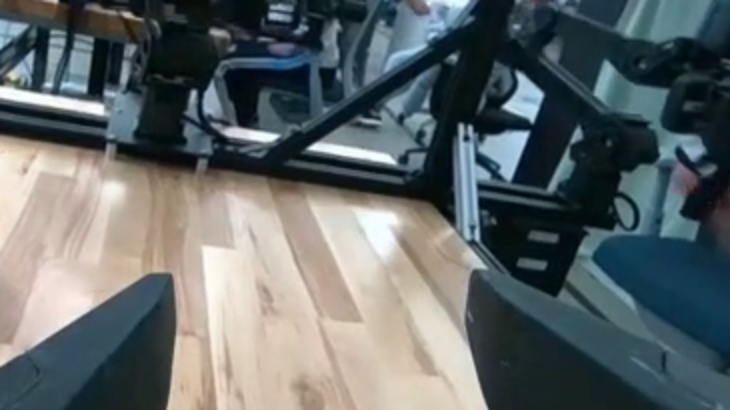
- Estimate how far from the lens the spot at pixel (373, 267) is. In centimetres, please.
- 66.4 centimetres
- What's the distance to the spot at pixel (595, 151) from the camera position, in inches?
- 37.0 inches
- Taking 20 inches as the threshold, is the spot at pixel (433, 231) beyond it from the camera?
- Yes
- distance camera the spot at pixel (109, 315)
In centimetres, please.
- 8.3 centimetres
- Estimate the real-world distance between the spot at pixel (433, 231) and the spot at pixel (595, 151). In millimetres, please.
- 287 millimetres
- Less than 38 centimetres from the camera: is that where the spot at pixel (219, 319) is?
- No
